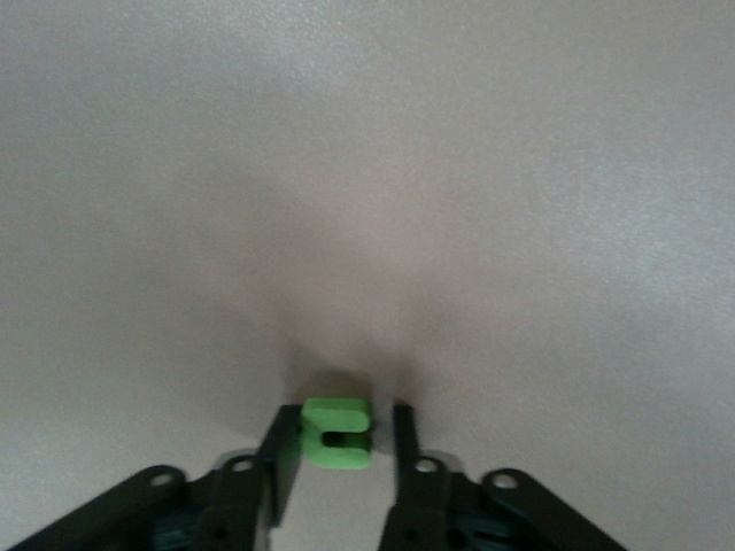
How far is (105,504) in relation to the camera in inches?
3.93

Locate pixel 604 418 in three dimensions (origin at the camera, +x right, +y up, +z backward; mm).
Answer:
(79, -47, -150)

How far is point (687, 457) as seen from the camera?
15.1 cm

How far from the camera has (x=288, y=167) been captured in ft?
0.454

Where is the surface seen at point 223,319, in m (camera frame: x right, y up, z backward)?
(-0.051, -0.013, -0.152)

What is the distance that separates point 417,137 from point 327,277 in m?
0.052

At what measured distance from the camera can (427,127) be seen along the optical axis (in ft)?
0.436

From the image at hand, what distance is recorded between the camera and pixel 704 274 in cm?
13.7

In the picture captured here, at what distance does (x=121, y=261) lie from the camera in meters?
0.150

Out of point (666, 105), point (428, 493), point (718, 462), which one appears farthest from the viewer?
point (718, 462)

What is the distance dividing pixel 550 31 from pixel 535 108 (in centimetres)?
2.1

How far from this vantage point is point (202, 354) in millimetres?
156

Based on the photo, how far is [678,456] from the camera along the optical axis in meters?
0.151

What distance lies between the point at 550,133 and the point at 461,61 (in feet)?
0.111

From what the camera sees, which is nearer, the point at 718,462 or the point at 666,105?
the point at 666,105

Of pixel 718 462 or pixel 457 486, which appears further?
pixel 718 462

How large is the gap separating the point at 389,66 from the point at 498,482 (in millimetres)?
117
